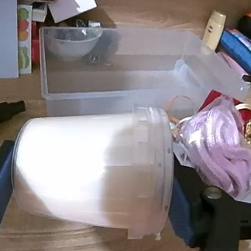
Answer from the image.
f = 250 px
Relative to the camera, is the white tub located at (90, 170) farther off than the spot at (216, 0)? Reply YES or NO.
NO
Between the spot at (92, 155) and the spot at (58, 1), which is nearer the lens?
the spot at (92, 155)
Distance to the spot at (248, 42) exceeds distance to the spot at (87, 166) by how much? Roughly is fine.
367 mm
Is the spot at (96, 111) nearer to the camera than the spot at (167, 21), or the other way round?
the spot at (96, 111)
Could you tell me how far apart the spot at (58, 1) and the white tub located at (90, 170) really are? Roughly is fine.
313 mm
